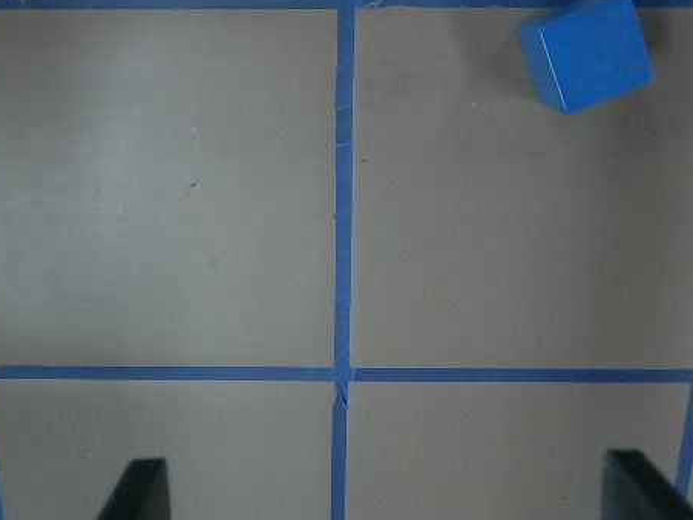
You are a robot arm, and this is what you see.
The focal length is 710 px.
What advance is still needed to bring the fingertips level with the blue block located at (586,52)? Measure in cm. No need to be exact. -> about 22 cm
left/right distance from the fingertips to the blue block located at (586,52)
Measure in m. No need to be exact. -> right: 0.12 m
